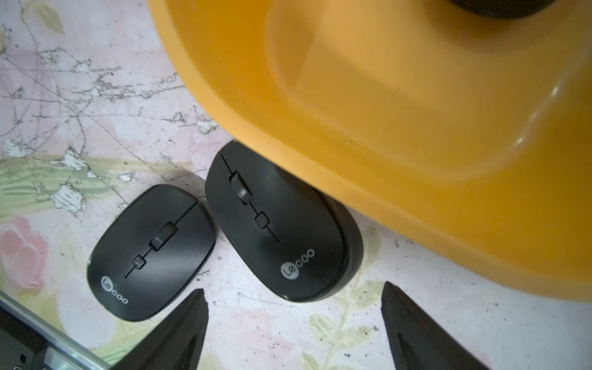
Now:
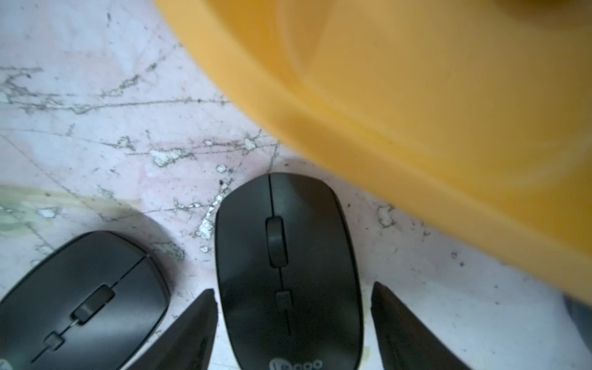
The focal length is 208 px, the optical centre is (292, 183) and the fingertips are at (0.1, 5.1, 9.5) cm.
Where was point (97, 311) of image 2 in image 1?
[166, 240]
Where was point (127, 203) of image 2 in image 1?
[181, 165]
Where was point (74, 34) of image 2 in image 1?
[141, 38]
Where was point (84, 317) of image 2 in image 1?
[157, 245]
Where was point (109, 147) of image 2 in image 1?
[167, 122]
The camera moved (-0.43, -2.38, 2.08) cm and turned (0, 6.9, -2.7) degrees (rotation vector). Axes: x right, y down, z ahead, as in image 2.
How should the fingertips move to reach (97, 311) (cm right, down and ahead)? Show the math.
Match in image 1: (166, 240)
Lens distortion: small
Without the rotation = (166, 240) rotated by (0, -6.9, 2.7) degrees = (126, 238)
Disparity in y = 238 - 311 = -73 px
Pixels from centre = 238 - 183 = 55 px
Depth = (focal length * move down - pixels from centre * move ahead) / disparity = (208 * (-2.38) - 55 * 2.08) / (-73) = (-495.04 - 114.4) / (-73) = -609.44 / (-73) = 8.3 cm
Right of the camera ~ -7.9 cm
Down from the camera ~ 4.8 cm
From the fingertips = (right, down, depth) - fingertips = (-7.9, 4.8, 8.3) - (0.1, 5.1, 9.5) = (-8.0, -0.3, -1.2) cm
Between the fingers? no
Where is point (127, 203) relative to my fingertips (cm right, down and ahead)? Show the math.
Match in image 1: (181, 165)
Lens distortion: small
Without the rotation = (181, 165) rotated by (0, -6.9, 2.7) degrees = (148, 157)
Disparity in y = 157 - 203 = -46 px
Pixels from centre = 157 - 183 = -26 px
Depth = (focal length * move down - pixels from centre * move ahead) / disparity = (208 * (-2.38) - (-26) * 2.08) / (-46) = (-495.04 - (-54.08)) / (-46) = -440.96 / (-46) = 9.6 cm
Right of the camera = (x - centre x) * depth / focal length = (127 - 292) * 9.6 / 208 = -7.6 cm
Down from the camera = (y - centre y) * depth / focal length = (203 - 183) * 9.6 / 208 = 0.9 cm
From the fingertips = (right, down, depth) - fingertips = (-7.6, 0.9, 9.6) - (0.1, 5.1, 9.5) = (-7.7, -4.2, 0.1) cm
Between the fingers? no
